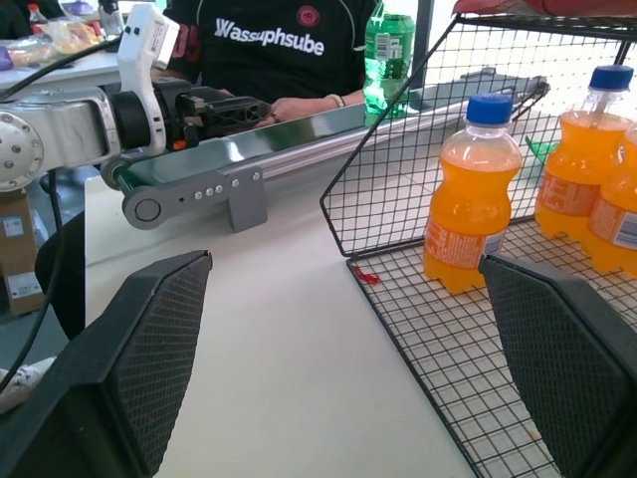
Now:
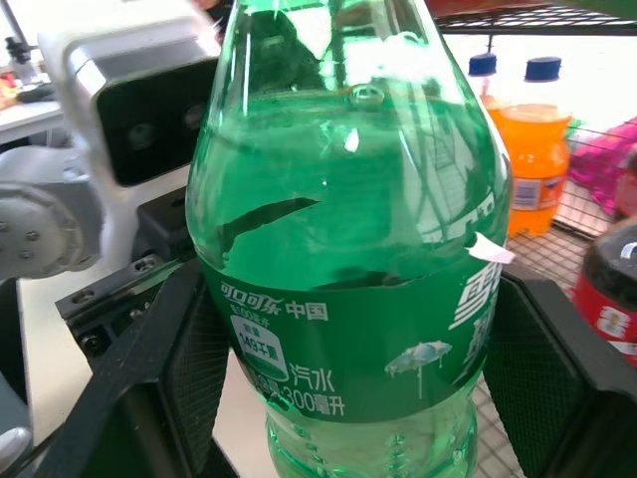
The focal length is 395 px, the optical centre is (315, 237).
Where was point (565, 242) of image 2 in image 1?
out of view
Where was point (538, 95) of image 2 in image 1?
out of view
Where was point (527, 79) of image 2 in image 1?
out of view
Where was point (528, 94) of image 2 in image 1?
out of view
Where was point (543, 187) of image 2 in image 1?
out of view
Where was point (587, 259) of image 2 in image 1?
out of view
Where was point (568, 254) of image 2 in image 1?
out of view
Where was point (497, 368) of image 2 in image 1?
on the gripper
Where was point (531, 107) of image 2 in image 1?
out of view
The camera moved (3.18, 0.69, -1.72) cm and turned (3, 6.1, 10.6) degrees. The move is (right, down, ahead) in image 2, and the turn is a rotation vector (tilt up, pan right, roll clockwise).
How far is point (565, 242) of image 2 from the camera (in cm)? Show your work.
Match in image 1: out of view, so can't triangulate
Depth by eye ~ 35.8 cm
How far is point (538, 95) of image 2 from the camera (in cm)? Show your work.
Match in image 1: out of view, so can't triangulate
Depth by eye ~ 31.0 cm
